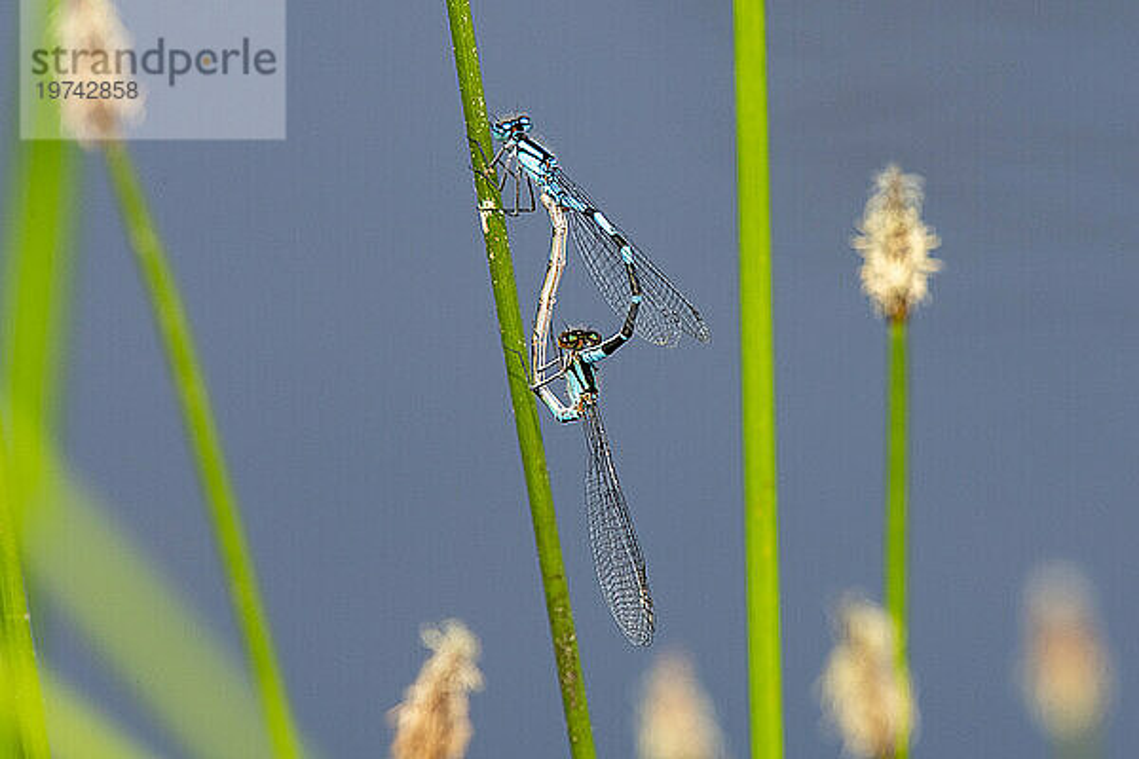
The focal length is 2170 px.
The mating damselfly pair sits 0.16 m from the camera.
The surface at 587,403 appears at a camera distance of 0.16 m.
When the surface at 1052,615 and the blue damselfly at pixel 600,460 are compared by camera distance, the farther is the blue damselfly at pixel 600,460.
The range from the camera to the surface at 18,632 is 0.11 m.
